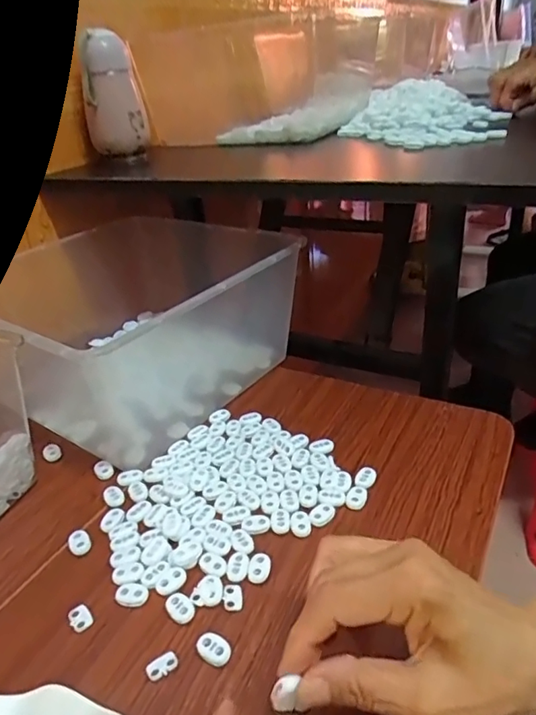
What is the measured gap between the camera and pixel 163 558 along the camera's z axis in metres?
0.377

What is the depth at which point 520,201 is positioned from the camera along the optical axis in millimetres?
404

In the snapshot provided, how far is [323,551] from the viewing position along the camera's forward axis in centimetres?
28.3

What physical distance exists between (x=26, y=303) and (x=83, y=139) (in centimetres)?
23.5

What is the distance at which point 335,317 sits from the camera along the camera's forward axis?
1.504 meters

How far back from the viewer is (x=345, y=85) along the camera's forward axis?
2.822 feet

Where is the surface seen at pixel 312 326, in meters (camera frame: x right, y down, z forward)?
(0.134, -0.094, 1.552)

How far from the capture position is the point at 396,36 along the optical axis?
3.070 ft

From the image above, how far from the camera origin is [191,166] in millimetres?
777

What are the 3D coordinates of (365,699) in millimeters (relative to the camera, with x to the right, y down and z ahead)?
(44, 153, 232)

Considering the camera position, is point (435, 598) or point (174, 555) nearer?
point (435, 598)

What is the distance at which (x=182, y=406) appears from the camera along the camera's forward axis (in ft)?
1.768

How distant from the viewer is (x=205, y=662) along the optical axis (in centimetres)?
31.6

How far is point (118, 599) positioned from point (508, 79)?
79.4cm

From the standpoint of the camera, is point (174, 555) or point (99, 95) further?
point (99, 95)

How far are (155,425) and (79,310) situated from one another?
10.11 inches

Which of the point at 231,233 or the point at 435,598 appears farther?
the point at 231,233

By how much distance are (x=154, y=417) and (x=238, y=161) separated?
0.398 metres

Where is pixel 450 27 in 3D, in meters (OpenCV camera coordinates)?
(0.740, -1.341, 2.100)

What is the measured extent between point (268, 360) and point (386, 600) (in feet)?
1.301

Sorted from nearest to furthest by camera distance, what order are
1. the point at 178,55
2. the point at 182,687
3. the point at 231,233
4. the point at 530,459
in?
the point at 182,687 → the point at 231,233 → the point at 178,55 → the point at 530,459

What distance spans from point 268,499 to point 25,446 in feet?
0.704

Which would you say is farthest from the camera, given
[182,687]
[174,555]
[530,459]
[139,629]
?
[530,459]
